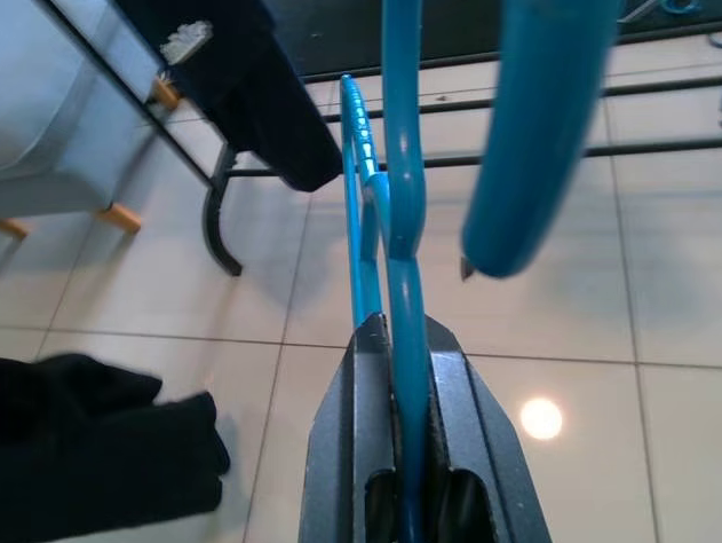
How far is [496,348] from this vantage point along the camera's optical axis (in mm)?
703

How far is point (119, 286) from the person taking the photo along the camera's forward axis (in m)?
0.943

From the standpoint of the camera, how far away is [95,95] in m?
0.751

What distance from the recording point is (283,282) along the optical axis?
87.1 centimetres

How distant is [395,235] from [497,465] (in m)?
0.039

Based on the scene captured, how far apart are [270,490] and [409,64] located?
2.447 ft

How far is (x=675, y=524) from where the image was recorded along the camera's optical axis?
0.561 meters

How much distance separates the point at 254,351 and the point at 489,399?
0.785m

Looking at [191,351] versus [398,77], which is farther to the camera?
[191,351]

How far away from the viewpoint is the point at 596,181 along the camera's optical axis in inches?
31.54

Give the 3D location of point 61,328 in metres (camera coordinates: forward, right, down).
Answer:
(0.931, -0.605, 0.114)

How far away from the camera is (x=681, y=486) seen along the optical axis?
1.888ft

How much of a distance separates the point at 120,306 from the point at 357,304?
0.922 meters

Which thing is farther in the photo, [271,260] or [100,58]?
[271,260]

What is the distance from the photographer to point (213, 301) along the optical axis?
2.899 feet

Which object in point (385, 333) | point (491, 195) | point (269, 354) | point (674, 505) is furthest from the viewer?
point (269, 354)

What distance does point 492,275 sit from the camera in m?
0.067

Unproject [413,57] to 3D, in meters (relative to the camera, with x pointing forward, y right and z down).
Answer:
(0.076, 0.009, -0.035)

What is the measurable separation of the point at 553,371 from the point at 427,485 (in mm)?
665

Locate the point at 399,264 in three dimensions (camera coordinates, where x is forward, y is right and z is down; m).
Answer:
(0.083, 0.007, -0.001)

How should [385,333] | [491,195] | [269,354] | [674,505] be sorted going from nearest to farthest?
[491,195]
[385,333]
[674,505]
[269,354]

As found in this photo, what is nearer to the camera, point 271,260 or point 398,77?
point 398,77

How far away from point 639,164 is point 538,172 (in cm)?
89.4
